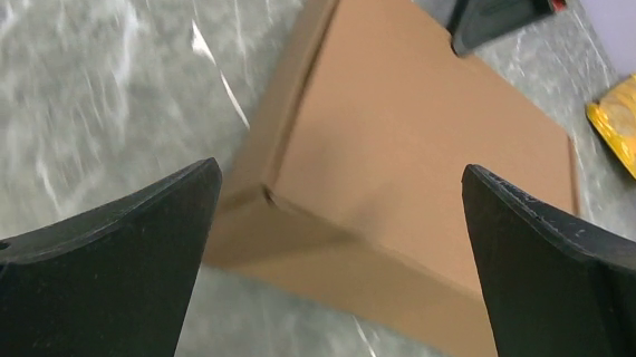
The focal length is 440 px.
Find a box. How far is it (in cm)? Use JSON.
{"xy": [340, 208], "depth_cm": 21.4}
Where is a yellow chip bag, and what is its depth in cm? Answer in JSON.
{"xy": [628, 117], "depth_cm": 55.9}
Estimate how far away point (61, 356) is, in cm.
7.3
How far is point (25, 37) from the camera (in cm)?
21.9
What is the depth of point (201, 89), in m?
0.267
